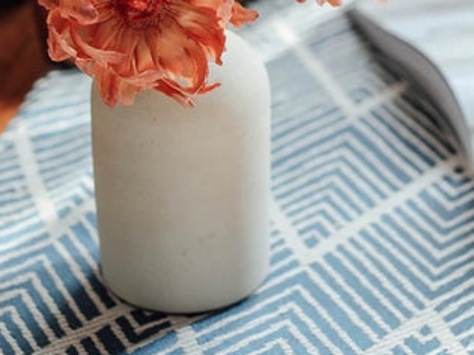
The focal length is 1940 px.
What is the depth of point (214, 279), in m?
0.839
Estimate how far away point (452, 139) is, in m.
0.954
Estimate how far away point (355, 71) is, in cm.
101.4
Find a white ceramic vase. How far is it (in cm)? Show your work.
Position in the image: (187, 191)
Edge pixels: (160, 309), (229, 35)
Size in pixels = √((229 − 160)² + (309 − 35)²) = 283 px
Actual size ≈ 11.9 cm
Depth = focal length × actual size / size in pixels = 1940 × 11.9 / 283 = 81.6 cm
